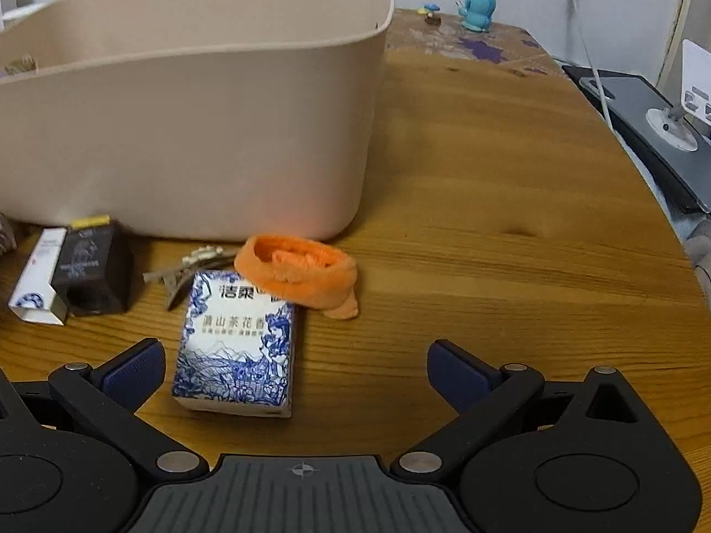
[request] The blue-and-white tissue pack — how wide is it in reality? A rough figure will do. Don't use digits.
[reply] Five centimetres
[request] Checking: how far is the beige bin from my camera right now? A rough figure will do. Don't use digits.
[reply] Fifteen centimetres
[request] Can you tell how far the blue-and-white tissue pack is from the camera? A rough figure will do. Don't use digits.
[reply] Seventeen centimetres
